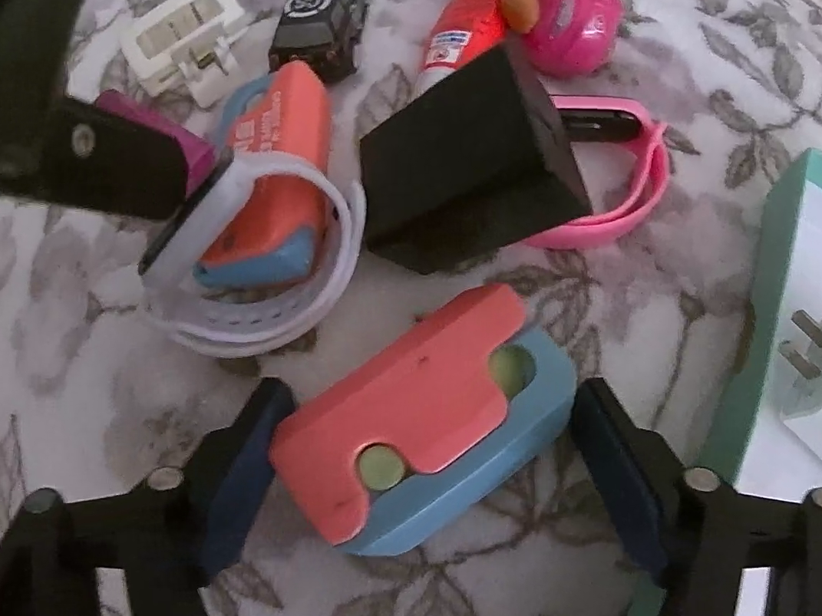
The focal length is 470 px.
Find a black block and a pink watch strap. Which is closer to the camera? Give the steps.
Black block: pixel (477, 169), depth ≈ 9.8 cm
Pink watch strap: pixel (651, 172), depth ≈ 13.3 cm
Depths: 9.8 < 13.3
Closer: black block
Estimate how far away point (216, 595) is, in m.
0.09
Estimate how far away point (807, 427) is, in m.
0.09
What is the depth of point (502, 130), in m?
0.10
